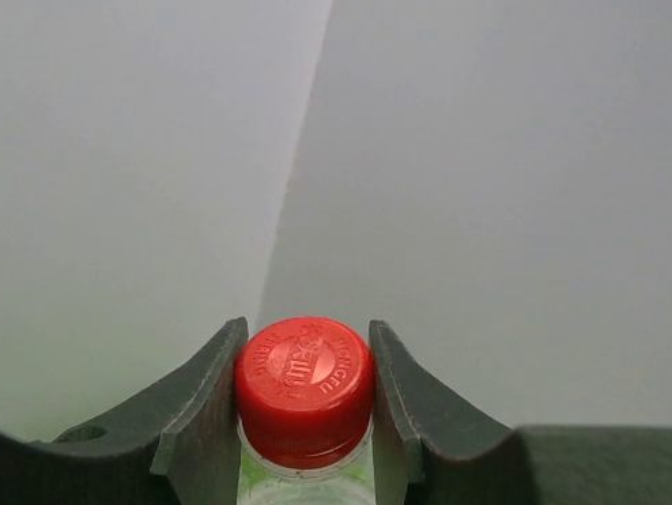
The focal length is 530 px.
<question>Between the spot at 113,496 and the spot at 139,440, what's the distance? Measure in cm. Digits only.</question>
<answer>1.7</answer>
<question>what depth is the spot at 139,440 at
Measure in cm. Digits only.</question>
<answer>7.0</answer>
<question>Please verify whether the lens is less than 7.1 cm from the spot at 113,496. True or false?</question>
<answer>True.</answer>
